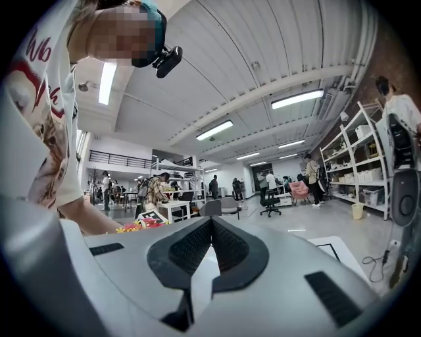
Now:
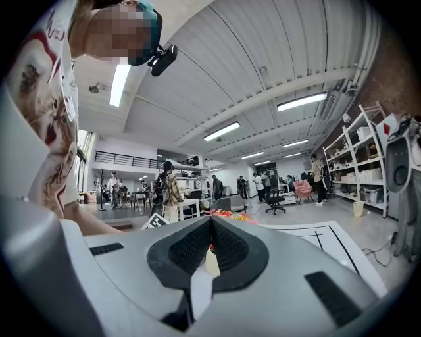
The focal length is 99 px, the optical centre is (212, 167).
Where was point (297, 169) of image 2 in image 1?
[294, 170]
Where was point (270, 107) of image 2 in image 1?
[264, 105]
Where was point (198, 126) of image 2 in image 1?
[190, 125]
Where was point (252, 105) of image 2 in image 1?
[245, 103]
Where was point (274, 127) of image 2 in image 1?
[269, 126]
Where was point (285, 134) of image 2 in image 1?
[281, 134]
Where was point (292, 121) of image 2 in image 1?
[288, 120]
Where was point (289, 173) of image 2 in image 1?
[285, 174]
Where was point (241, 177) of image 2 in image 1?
[235, 178]
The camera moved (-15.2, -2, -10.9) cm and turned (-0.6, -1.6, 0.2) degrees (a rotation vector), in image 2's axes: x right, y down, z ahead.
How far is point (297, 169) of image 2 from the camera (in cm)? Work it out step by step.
Match in image 1: (294, 170)
Lens distortion: too large to triangulate
Depth ≈ 469.0 cm
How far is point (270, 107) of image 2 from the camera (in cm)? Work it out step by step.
Match in image 1: (264, 105)
Lens distortion: too large to triangulate
Depth ≈ 228.7 cm
